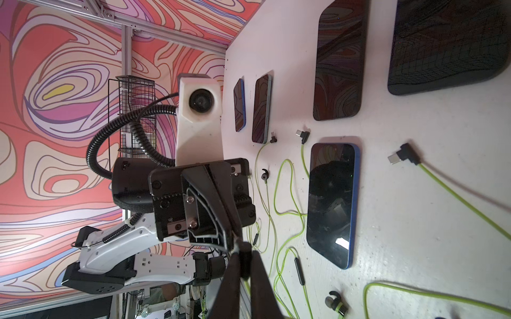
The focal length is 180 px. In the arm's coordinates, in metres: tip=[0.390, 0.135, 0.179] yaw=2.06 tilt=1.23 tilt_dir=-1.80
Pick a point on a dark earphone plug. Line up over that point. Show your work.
Dark earphone plug: at (243, 255)
Where the gripper would land: (416, 236)
Error right in the image ≈ 0.009 m (as if seen from straight overhead; perspective puts the point's pixel left of the landing spot)
Error up in the image ≈ 0.006 m (as if seen from straight overhead; perspective puts the point's pixel below the landing spot)
Image right, in the arm's axes = (cos(yaw), sin(yaw)) = (cos(2.06), sin(2.06)) = (-0.470, 0.883)
Image up, in the arm's axes = (-sin(yaw), cos(yaw)) = (-0.883, -0.470)
Move = error right × image right + error up × image up = 0.009 × (-0.470, 0.883) + 0.006 × (-0.883, -0.470) = (-0.010, 0.005) m
Goal = tip + move = (0.390, 0.135) + (-0.010, 0.005) = (0.380, 0.140) m
Distance to move = √((-0.010)² + 0.005²) = 0.011 m
Lined up before the move (within 0.02 m)? 0.011 < 0.02, so yes
